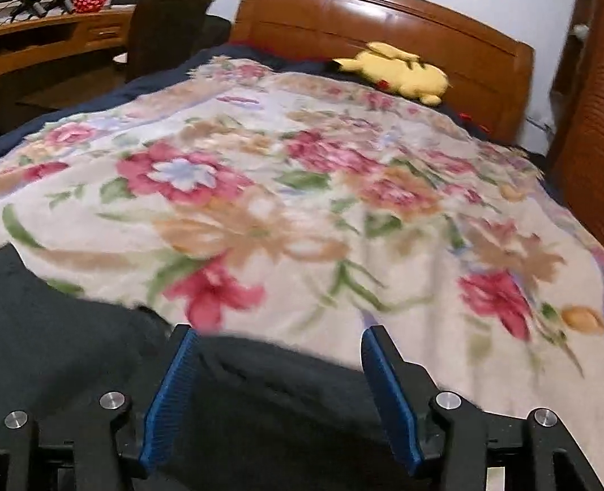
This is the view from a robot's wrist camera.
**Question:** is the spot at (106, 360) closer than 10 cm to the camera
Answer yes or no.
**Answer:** No

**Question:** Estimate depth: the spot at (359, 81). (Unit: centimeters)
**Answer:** About 118.5 cm

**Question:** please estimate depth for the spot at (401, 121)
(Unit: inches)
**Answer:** About 39.7 in

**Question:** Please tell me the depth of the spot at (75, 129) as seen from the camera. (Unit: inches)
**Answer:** About 22.6 in

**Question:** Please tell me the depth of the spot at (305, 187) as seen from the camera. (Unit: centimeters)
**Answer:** About 55.1 cm

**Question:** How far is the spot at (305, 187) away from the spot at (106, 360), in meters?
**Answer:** About 0.405 m

